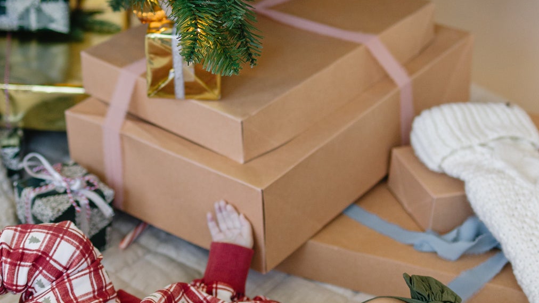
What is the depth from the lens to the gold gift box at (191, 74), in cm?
115.4
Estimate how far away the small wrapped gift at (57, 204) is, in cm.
125.1
